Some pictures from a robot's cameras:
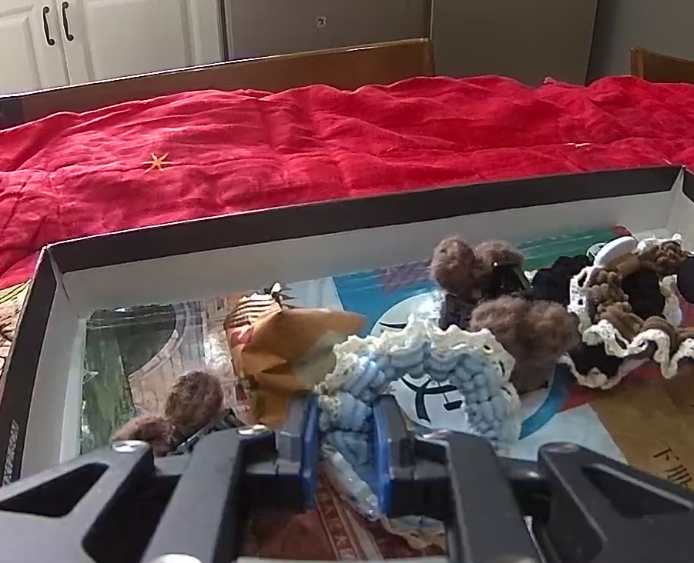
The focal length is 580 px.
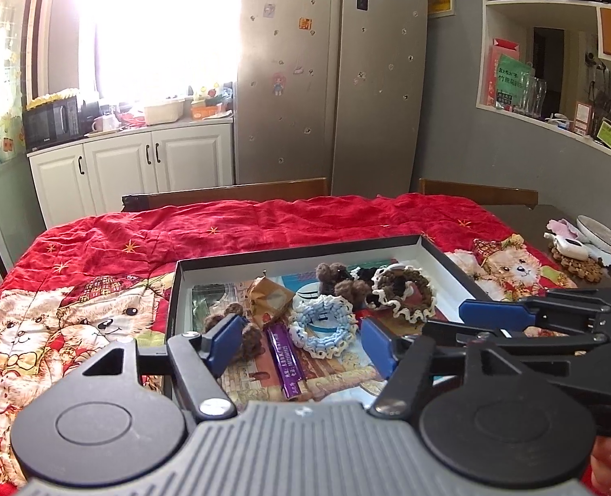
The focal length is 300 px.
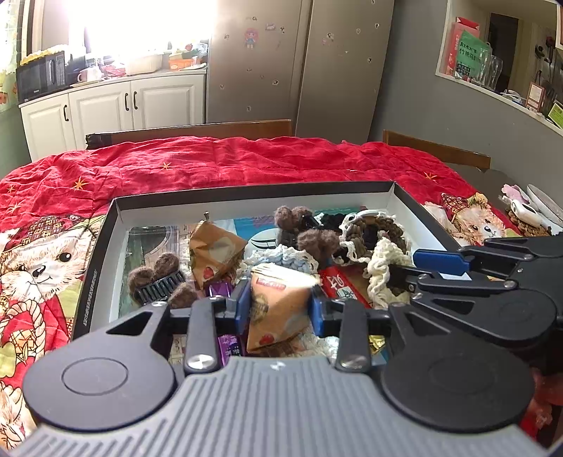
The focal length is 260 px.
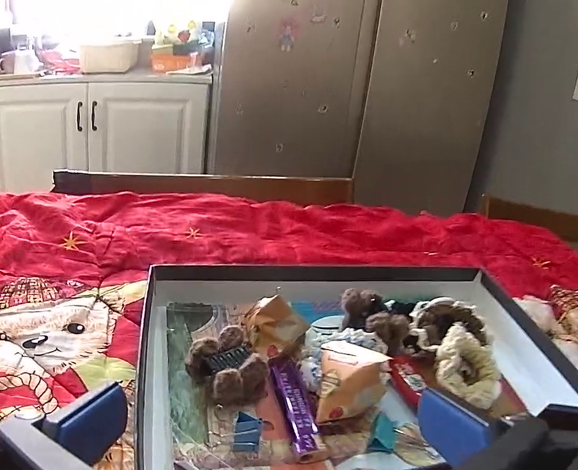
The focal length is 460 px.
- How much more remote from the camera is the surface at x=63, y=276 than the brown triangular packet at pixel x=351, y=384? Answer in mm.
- Approximately 134 mm
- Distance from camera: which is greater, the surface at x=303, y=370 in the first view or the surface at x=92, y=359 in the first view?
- The surface at x=92, y=359 in the first view
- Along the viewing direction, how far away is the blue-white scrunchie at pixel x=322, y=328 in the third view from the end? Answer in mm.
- Approximately 274 mm
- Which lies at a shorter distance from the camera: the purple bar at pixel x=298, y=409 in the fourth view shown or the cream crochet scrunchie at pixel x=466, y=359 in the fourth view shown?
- The purple bar
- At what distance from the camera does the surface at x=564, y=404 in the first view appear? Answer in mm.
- Approximately 193 mm
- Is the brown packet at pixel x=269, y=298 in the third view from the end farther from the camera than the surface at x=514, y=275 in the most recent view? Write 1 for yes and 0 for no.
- 0
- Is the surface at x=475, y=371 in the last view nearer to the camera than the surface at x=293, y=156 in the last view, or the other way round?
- The surface at x=475, y=371 in the last view
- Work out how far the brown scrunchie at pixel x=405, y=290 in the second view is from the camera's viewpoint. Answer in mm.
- Approximately 314 mm
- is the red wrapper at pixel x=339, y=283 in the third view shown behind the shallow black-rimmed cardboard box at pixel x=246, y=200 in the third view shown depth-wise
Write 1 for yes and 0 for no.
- 0
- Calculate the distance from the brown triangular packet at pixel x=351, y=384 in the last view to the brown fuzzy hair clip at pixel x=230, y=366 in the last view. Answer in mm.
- Approximately 78 mm
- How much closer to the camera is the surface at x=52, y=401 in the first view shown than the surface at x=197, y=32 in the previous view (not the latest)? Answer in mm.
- 1149 mm
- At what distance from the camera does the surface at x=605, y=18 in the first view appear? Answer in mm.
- Approximately 1301 mm
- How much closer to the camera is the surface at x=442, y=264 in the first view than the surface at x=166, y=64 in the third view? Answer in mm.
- 1161 mm
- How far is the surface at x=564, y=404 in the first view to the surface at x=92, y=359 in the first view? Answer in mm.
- Approximately 178 mm
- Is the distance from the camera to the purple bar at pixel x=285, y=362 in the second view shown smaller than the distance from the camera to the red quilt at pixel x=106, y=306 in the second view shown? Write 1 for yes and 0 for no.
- 1
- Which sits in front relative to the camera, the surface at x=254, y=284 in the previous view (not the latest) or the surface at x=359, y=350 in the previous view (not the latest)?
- The surface at x=359, y=350 in the previous view (not the latest)
